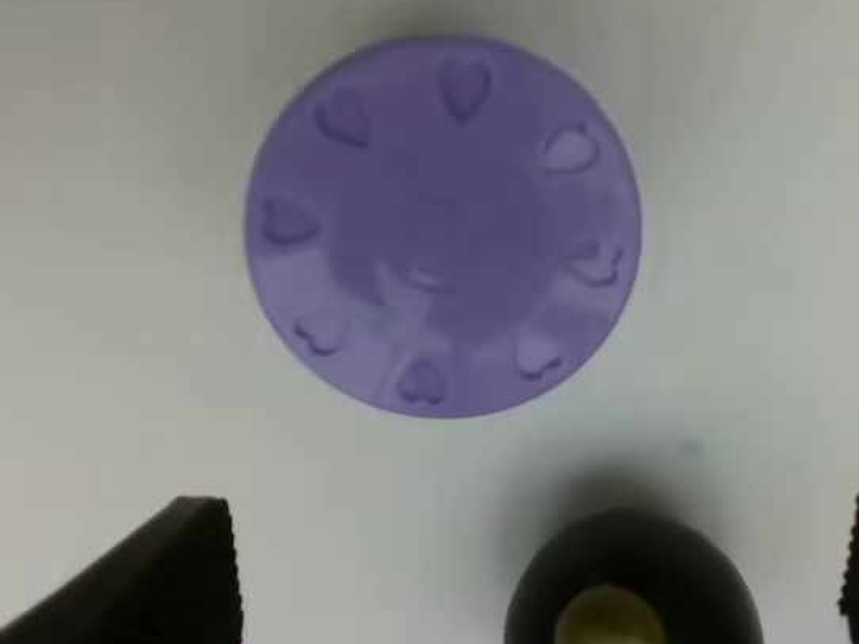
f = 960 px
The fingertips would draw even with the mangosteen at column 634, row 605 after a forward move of 5.8 centimetres.
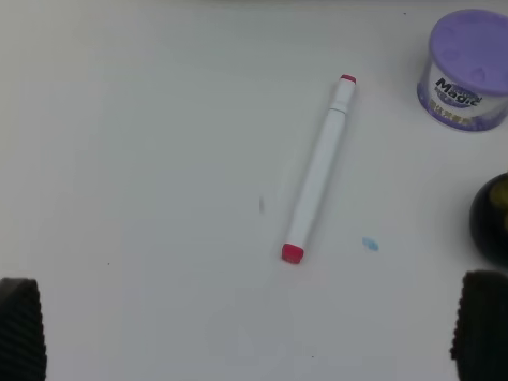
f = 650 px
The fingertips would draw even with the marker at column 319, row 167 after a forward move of 39.0 centimetres.
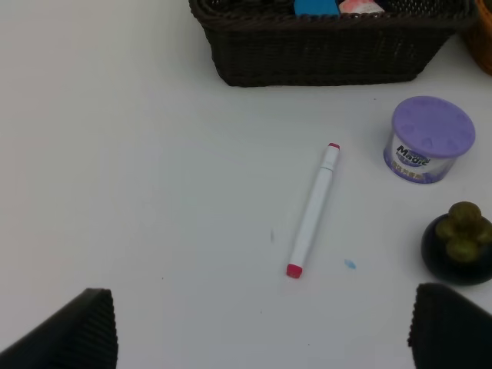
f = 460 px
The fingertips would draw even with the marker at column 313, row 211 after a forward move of 29.1 centimetres.
